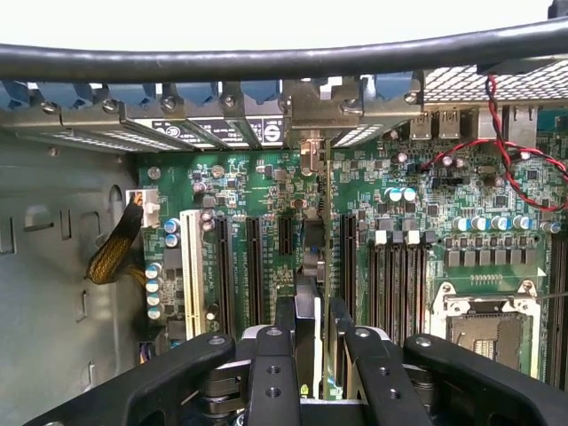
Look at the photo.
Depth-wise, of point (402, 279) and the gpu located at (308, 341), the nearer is the gpu located at (308, 341).
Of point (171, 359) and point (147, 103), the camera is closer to point (171, 359).
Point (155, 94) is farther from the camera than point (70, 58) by 39 mm.
